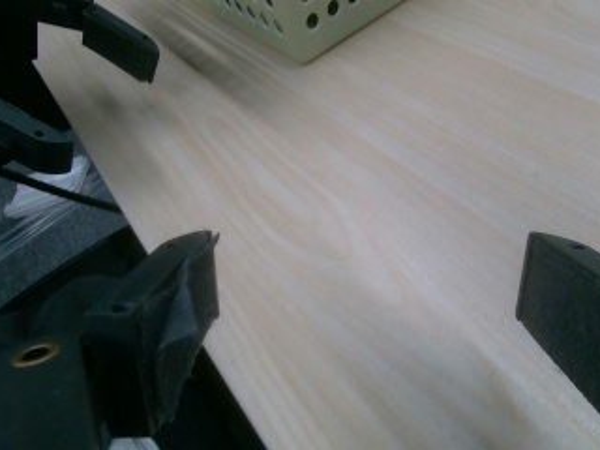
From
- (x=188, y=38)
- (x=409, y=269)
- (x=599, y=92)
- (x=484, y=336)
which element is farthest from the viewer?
(x=188, y=38)

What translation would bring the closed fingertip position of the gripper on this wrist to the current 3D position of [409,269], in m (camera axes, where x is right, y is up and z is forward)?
(0.024, -0.010, 0.037)

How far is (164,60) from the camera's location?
0.940 feet

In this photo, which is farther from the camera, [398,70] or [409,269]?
[398,70]

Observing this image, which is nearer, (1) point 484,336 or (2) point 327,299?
(1) point 484,336

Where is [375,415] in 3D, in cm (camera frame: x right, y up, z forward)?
(2.4, -5.9, 12.4)

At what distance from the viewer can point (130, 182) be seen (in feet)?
0.724

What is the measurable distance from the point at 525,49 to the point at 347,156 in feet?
0.360

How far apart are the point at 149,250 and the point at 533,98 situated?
190mm

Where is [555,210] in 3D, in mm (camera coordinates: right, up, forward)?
(96, 5, 145)

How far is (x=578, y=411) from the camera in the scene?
0.358ft

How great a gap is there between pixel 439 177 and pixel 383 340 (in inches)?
2.93

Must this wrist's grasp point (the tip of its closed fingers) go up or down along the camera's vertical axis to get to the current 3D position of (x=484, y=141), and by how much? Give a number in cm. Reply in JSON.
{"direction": "up", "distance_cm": 4.3}

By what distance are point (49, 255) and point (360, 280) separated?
3.967 feet

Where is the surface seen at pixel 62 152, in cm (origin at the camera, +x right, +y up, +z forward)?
(-9.9, 3.0, 17.7)

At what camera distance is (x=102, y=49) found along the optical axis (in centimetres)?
22.7

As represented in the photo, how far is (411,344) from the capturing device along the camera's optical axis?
0.133m

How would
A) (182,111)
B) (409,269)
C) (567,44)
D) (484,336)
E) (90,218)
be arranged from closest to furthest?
(484,336)
(409,269)
(567,44)
(182,111)
(90,218)

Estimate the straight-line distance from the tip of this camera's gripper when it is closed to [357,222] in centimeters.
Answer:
5.7

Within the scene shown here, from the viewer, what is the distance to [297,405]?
13.3cm

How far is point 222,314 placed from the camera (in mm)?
161

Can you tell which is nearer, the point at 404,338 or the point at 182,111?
the point at 404,338

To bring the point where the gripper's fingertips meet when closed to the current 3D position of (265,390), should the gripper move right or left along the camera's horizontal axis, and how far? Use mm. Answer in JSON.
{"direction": "left", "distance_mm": 28}

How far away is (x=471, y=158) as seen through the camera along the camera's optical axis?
0.170m

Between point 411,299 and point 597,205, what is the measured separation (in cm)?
7.8

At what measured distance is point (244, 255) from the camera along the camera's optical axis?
0.173 meters

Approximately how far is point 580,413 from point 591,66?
0.518ft
